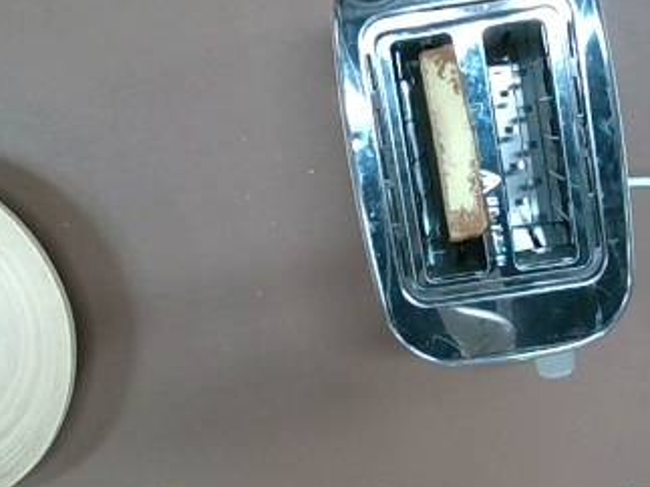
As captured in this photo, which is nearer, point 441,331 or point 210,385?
point 441,331

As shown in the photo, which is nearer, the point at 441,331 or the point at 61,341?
the point at 441,331

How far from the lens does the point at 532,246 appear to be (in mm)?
478

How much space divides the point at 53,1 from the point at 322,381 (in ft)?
1.23

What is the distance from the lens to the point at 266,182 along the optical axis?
0.64 metres

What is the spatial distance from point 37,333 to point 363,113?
37.2 centimetres

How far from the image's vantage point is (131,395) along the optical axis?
697mm

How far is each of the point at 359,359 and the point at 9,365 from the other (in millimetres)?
287

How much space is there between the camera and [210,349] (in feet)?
2.22

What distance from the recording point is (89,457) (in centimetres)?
71.5

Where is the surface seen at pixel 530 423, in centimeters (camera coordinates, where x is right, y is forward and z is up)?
(17.1, 63.4, -15.0)

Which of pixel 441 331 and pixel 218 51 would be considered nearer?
pixel 441 331

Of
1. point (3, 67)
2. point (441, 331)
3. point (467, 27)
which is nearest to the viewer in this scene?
point (467, 27)

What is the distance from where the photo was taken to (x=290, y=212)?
0.64 metres

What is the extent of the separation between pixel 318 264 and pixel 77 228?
203 mm

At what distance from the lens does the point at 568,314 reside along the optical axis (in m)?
0.44

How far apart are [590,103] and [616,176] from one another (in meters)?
0.04

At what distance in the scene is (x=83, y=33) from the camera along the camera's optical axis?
0.65 meters

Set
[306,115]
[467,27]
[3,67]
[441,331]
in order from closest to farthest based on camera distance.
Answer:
[467,27] < [441,331] < [306,115] < [3,67]

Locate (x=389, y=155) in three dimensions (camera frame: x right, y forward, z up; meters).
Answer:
(0.037, 0.439, 0.049)

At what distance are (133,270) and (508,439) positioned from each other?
0.34 m

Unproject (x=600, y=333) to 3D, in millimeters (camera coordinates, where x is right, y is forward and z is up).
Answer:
(160, 436, -52)

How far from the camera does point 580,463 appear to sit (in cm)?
63.1
